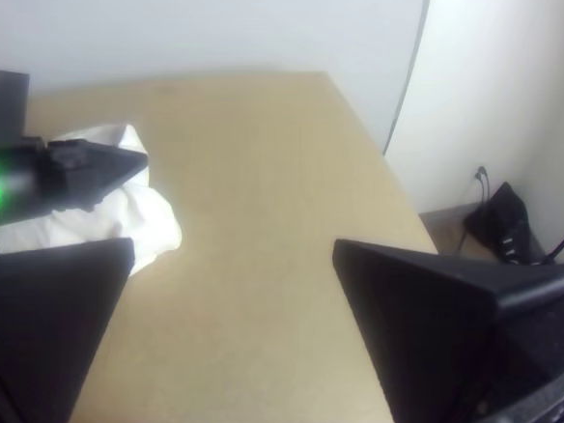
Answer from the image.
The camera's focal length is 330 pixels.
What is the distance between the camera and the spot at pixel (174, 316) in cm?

29.2 centimetres.

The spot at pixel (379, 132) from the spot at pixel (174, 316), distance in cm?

84.8 centimetres.

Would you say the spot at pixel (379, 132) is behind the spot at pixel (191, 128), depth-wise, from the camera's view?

Yep.

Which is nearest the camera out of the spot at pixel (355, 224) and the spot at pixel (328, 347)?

The spot at pixel (328, 347).

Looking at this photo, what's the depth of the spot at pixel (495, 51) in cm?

80.3 centimetres.

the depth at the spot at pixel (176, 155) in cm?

42.8 centimetres.

